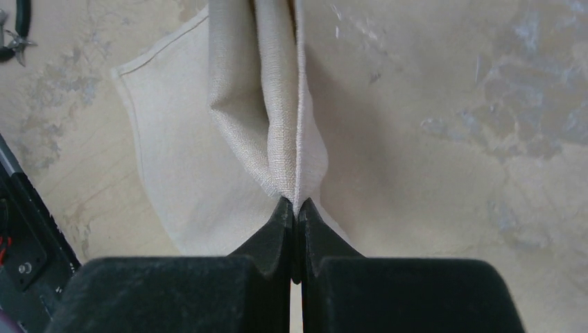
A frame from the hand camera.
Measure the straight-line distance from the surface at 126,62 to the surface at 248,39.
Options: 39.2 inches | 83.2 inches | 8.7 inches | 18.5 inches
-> 8.7 inches
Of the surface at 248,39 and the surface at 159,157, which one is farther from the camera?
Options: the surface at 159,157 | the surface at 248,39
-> the surface at 159,157
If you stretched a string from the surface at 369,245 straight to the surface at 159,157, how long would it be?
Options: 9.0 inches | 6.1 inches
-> 9.0 inches
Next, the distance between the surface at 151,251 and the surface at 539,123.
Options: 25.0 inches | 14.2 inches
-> 14.2 inches
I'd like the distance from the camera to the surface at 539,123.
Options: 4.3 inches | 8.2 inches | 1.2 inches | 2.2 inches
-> 8.2 inches
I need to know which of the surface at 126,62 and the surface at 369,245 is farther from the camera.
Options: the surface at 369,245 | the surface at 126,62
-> the surface at 126,62
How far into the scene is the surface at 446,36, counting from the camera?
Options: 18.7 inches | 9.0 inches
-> 9.0 inches
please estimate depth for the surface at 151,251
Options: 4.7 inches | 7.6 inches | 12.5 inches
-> 12.5 inches
